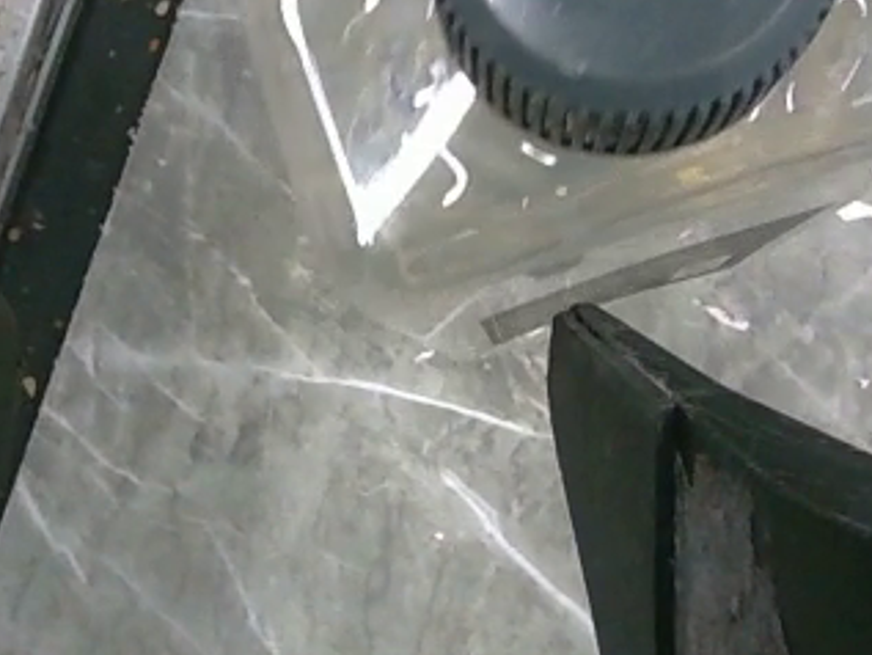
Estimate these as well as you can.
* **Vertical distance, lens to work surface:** 27.3cm
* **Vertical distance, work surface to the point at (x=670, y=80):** 18.2cm
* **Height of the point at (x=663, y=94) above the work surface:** 18.1cm
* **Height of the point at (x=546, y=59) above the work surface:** 18.1cm
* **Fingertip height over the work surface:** 12.5cm
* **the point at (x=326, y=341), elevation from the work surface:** 0.0cm
